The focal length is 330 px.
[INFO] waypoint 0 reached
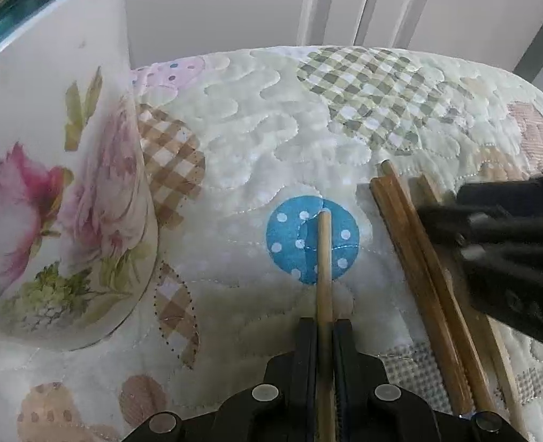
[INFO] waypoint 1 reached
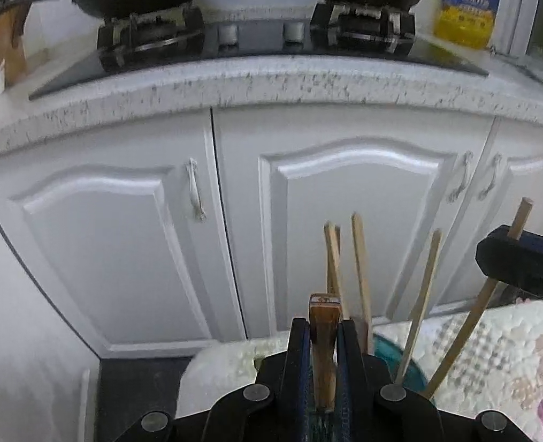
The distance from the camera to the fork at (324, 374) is 11.4 centimeters.
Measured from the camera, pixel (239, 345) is 38.5 centimeters away.
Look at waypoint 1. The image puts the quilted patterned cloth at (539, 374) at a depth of 30.1 centimeters.
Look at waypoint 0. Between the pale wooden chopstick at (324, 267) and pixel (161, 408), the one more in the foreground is pixel (161, 408).
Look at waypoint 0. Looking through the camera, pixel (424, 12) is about 43.4 centimeters away.
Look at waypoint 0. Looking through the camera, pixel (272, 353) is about 11.7 centimeters away.
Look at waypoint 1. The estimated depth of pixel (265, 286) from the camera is 66.7 centimeters.
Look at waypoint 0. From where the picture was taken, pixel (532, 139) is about 19.5 centimeters away.
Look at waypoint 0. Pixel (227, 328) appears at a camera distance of 12.2 centimeters.
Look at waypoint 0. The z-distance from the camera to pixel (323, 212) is 14.7 centimeters.
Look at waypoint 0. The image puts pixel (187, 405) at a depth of 10.6 centimeters.
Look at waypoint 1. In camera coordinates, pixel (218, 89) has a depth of 37.2 centimeters.
